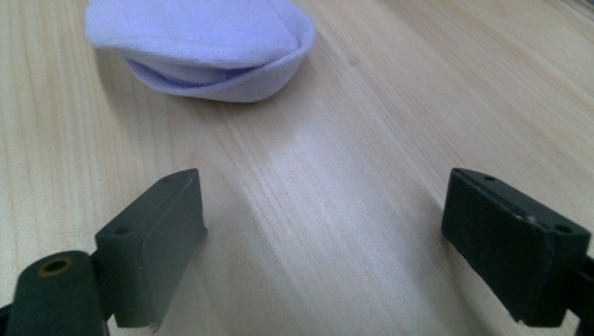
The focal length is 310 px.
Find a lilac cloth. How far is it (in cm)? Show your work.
Position in the image: (209, 49)
Edge pixels: (116, 51), (307, 51)
Span in the image = 307 - 116 = 191 px
Actual span ≈ 6.9 cm
Depth = focal length · actual span / span in the image = 310 · 6.9 / 191 = 11.2 cm
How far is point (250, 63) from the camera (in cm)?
10.9
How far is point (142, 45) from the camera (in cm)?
10.5
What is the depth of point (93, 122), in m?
0.125
